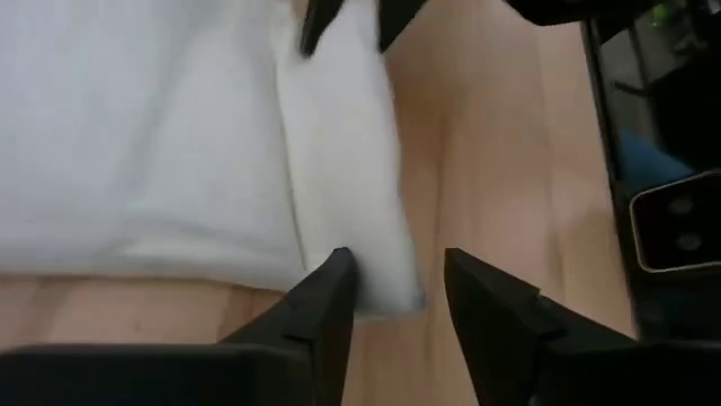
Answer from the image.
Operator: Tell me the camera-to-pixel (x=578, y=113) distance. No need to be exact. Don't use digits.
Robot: twenty-one centimetres
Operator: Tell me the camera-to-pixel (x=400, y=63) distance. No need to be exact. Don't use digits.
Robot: seventeen centimetres
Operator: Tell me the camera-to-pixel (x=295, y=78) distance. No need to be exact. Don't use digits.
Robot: fourteen centimetres
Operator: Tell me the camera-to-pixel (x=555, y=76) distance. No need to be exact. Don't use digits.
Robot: twenty-two centimetres
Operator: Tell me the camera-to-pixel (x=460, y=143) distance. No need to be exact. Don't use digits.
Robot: seventeen centimetres
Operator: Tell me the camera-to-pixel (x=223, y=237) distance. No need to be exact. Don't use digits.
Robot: eleven centimetres
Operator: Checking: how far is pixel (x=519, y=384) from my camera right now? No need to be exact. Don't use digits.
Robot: six centimetres
